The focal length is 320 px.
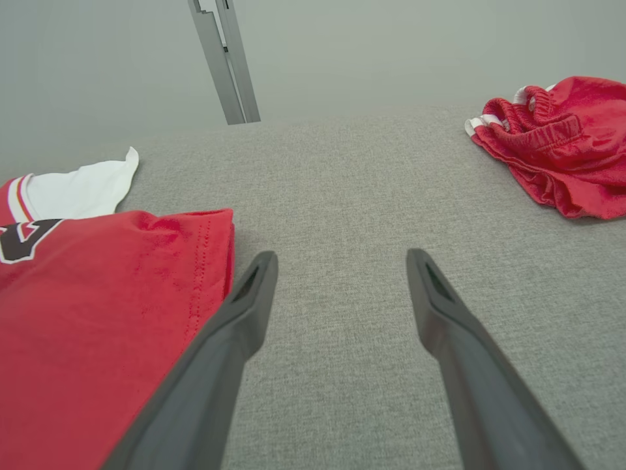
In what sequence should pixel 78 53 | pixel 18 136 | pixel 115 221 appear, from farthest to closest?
pixel 18 136 → pixel 78 53 → pixel 115 221

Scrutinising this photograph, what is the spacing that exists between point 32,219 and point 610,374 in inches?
16.71

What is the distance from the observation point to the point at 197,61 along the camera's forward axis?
650 mm

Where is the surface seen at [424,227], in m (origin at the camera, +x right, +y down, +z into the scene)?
(0.079, -0.005, 0.225)

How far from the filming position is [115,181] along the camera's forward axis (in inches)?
12.46

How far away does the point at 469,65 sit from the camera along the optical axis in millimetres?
654

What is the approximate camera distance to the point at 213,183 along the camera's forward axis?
0.973 feet

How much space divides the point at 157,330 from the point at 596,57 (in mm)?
941

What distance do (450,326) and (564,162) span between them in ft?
0.724

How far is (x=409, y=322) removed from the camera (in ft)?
0.577

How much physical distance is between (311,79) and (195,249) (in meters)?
0.588

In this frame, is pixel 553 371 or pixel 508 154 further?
pixel 508 154

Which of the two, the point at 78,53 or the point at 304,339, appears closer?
the point at 304,339

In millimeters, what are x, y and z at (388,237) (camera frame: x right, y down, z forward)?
(52, 2, 221)

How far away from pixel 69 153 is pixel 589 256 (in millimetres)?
549

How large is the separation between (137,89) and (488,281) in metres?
0.764

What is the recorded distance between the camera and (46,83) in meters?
0.673

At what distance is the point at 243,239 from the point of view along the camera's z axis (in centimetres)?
23.5

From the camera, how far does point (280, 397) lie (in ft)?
0.519

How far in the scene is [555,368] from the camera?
0.493 ft

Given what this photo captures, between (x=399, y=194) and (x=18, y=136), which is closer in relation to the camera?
(x=399, y=194)

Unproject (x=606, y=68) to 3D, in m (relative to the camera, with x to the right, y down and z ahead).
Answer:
(0.649, -0.368, 0.653)

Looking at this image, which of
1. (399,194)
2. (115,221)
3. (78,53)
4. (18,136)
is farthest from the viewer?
(18,136)
